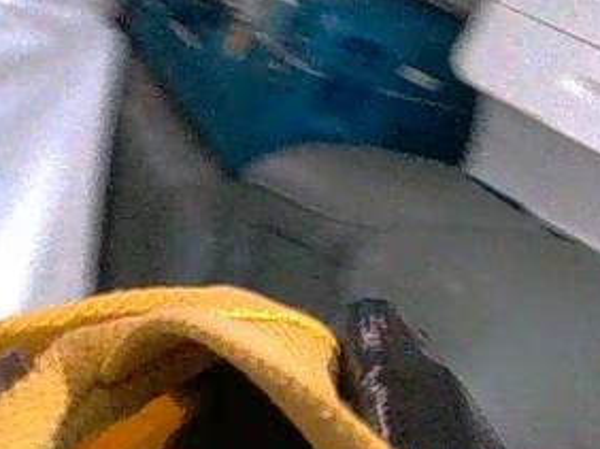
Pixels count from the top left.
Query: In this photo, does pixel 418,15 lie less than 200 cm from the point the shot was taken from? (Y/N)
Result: Y
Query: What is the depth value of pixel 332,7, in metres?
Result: Estimated at 0.97 m.
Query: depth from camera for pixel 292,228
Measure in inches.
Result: I'd estimate 36 in.
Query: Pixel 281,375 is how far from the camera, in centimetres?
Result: It's 6 cm away.
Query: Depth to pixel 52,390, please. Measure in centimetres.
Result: That's 6 cm.
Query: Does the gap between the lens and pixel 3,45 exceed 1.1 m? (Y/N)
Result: N
